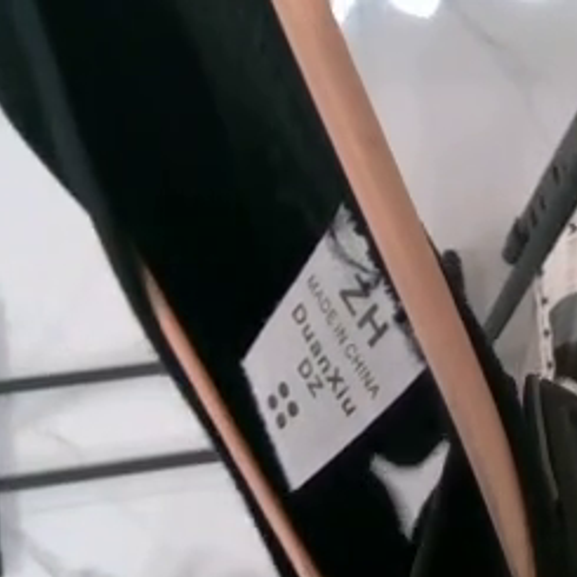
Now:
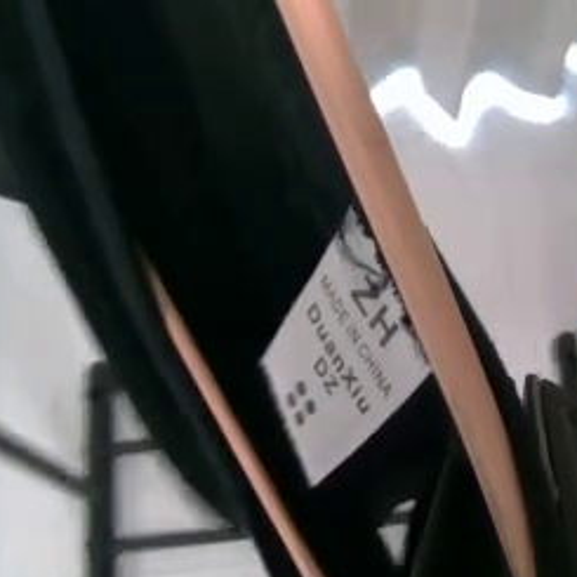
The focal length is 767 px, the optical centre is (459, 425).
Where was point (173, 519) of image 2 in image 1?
[49, 457]
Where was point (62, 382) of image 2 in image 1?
out of view
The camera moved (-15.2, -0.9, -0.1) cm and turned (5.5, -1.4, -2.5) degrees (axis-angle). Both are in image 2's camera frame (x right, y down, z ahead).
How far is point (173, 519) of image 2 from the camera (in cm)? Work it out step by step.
Same point in image 1: (49, 457)
Lens distortion: small
Without the rotation = (49, 457) rotated by (-5.5, 1.4, 2.5) degrees = (67, 513)
Parallax in x = 67 - 173 = -106 px
Pixels from centre = 67 - 459 = -392 px
Depth = (focal length * move right - pixels from centre * move ahead) / parallax = (767 * (-15.2) - (-392) * (-0.1)) / (-106) = (-11658.4 - 39.2) / (-106) = -11697.6 / (-106) = 110.4 cm
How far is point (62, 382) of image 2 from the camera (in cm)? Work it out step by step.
Same point in image 1: out of view, so can't triangulate
Estimated depth: about 113.3 cm
